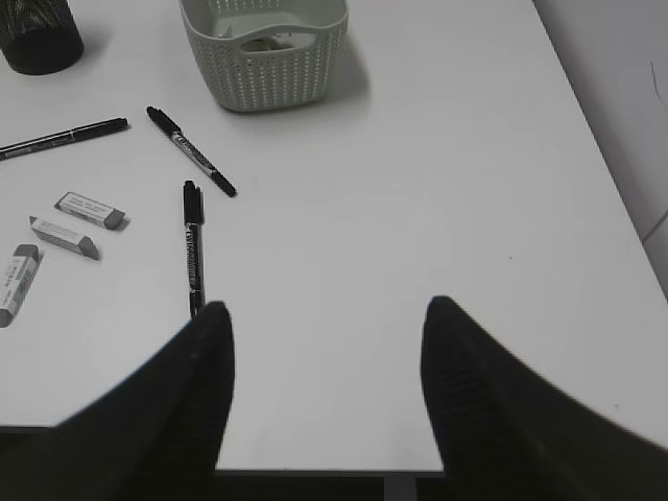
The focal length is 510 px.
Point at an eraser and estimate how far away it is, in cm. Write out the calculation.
Pixel: (90, 209)
Opposite edges: (59, 198), (126, 224)
Apparent size = sqrt((126 - 59)**2 + (224 - 198)**2) = 72 px
Physical size ~ 5.8 cm
Distance = focal length * physical size / apparent size = 510 * 5.8 / 72 = 41.1 cm
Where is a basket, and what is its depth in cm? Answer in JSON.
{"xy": [314, 63], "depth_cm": 47.5}
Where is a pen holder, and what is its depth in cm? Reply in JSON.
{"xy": [41, 36], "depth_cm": 51.8}
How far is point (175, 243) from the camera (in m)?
0.42
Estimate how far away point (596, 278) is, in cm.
41.0
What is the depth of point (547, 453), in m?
0.06
